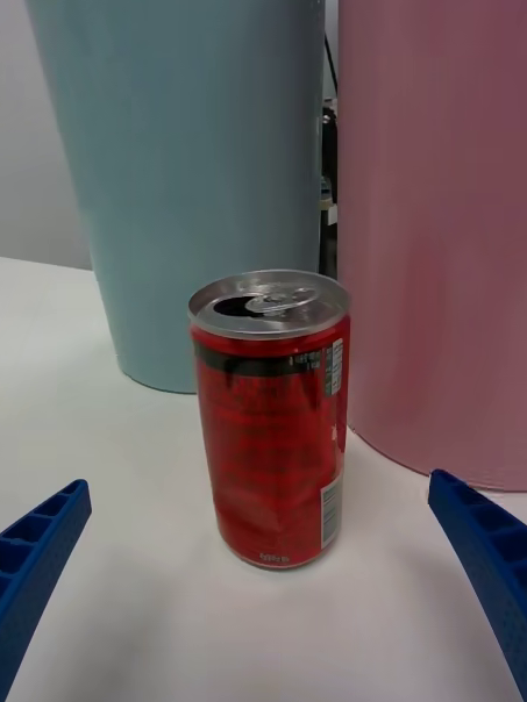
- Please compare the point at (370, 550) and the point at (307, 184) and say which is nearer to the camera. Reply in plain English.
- I'd say the point at (370, 550).
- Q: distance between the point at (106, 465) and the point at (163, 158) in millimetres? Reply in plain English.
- 154 mm
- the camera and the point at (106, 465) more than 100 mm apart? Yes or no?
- Yes.
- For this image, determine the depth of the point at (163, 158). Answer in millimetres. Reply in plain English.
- Roughly 217 mm from the viewpoint.
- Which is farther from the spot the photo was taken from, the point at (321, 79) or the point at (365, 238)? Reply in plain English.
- It would be the point at (321, 79).
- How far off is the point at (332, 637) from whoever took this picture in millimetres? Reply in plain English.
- Roughly 151 mm from the viewpoint.
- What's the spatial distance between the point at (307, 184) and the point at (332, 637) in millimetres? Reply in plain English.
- roughly 216 mm
